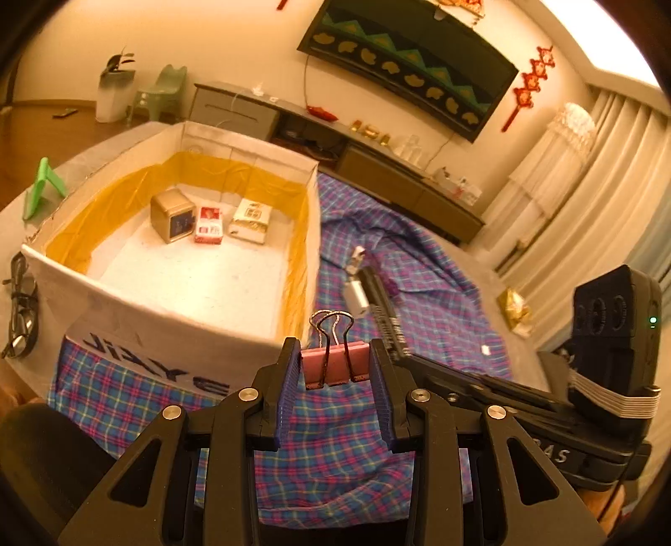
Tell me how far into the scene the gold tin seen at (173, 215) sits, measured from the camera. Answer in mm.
267
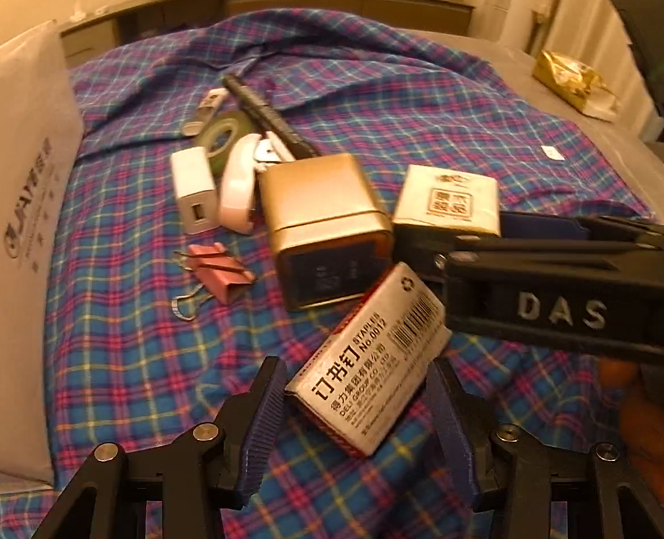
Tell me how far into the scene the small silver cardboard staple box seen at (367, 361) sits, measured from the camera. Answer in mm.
119
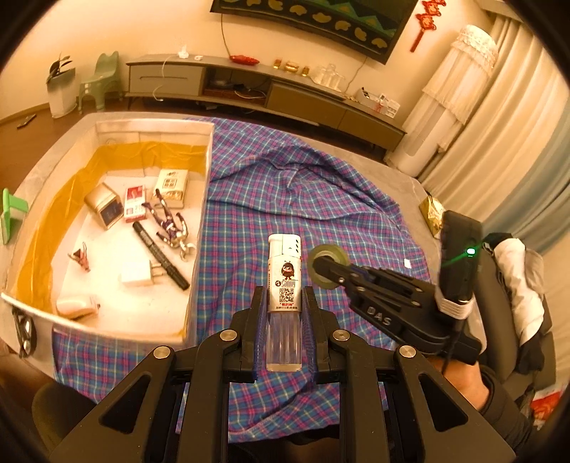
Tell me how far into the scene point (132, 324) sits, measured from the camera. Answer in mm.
212
